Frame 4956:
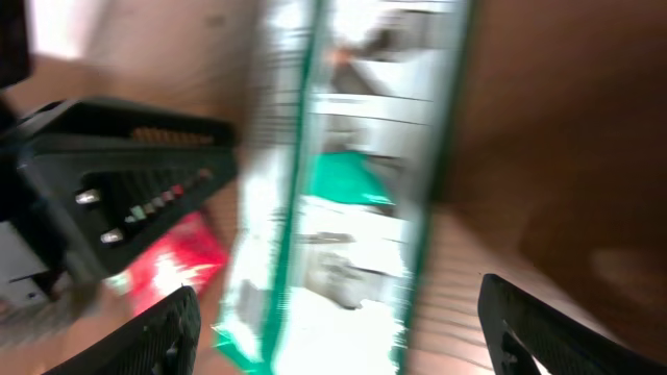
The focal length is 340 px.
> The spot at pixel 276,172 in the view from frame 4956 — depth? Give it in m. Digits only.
0.189
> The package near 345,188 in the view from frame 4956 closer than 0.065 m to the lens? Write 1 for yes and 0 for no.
0
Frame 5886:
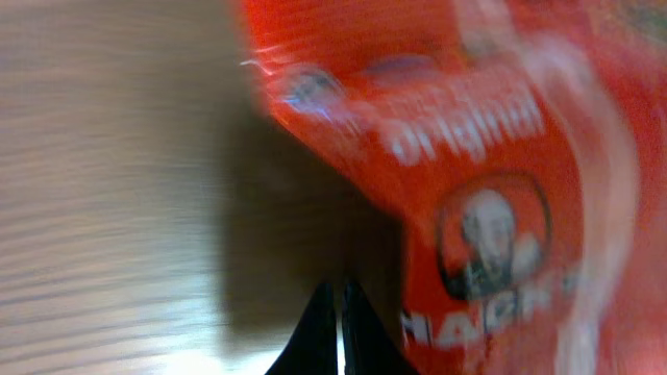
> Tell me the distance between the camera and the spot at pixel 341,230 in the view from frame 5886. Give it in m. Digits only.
0.094
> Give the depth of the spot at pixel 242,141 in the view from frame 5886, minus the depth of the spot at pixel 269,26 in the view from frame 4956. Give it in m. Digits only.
-0.132
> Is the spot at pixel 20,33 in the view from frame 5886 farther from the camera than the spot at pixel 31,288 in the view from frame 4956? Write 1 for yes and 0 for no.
0
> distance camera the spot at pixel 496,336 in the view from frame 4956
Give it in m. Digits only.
0.087
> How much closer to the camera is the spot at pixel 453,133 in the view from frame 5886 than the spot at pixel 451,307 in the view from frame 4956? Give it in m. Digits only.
0.035
